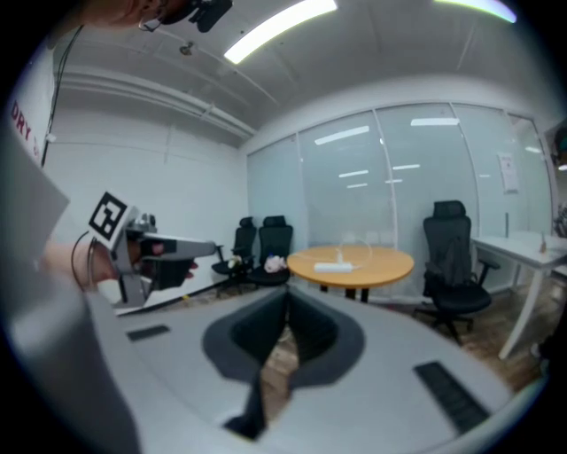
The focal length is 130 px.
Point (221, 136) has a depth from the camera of 2.14 m.
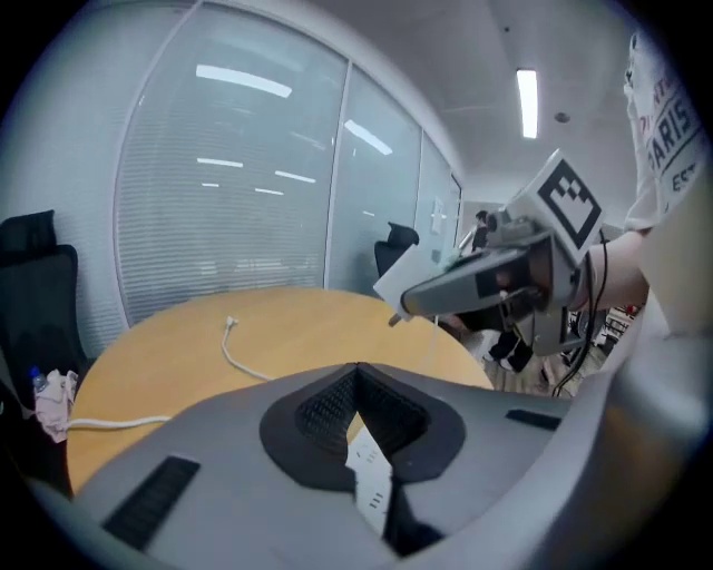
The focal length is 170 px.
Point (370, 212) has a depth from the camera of 1.20 m.
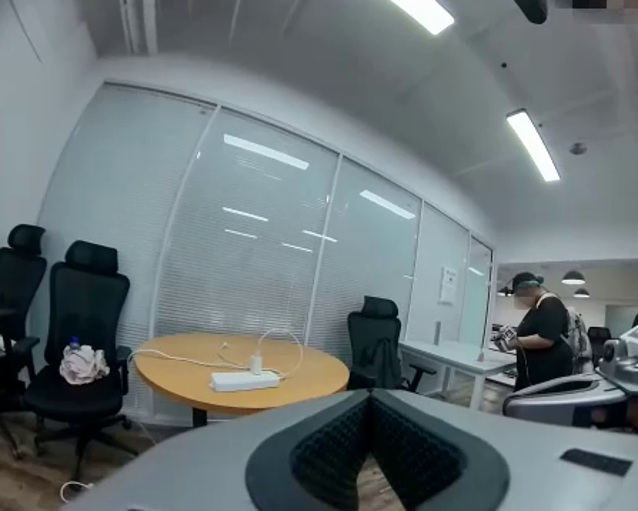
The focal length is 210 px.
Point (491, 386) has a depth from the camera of 2.42 m.
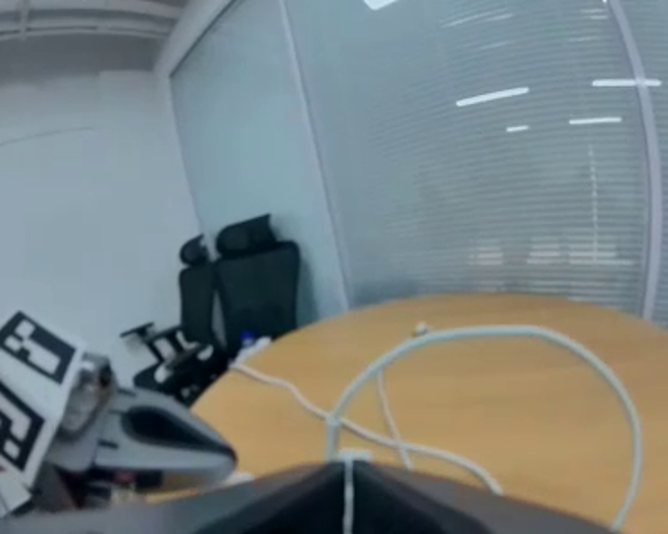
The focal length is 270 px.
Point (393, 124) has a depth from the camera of 0.89 m.
